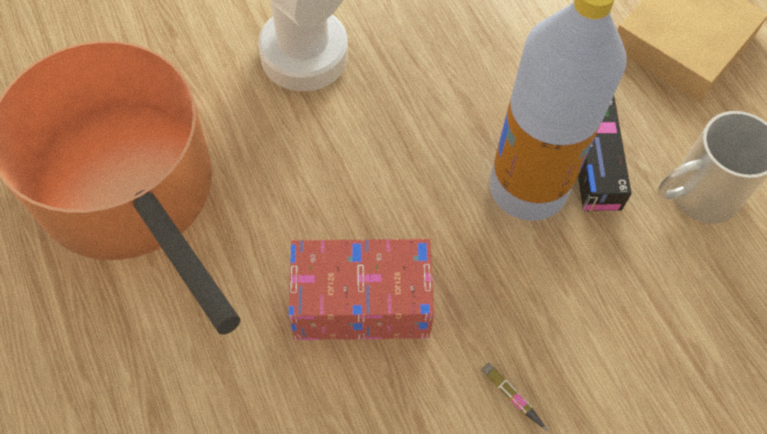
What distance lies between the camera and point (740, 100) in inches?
38.92

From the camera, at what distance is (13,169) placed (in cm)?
85.8

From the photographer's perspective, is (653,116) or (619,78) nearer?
(619,78)

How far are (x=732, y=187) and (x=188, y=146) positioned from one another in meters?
0.540

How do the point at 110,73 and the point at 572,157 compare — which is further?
the point at 110,73

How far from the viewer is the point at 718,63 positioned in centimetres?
96.4

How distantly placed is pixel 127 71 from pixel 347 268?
0.334m

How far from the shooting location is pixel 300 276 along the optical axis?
0.802 m

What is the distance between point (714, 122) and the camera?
0.860 metres

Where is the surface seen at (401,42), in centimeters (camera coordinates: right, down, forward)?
(2.1, -21.2, 101.9)

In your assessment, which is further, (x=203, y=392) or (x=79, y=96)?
(x=79, y=96)

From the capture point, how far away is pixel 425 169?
3.081 feet

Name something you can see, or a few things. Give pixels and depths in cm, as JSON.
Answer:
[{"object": "bottle", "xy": [556, 108], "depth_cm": 72.6}, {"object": "pot", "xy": [108, 153], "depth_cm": 93.7}]

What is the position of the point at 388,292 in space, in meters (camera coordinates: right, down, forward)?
(0.005, 0.071, 0.796)

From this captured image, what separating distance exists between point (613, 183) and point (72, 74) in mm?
585

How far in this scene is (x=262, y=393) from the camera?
2.696 feet

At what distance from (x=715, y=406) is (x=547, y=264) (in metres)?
0.213

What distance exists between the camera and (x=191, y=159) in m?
0.832
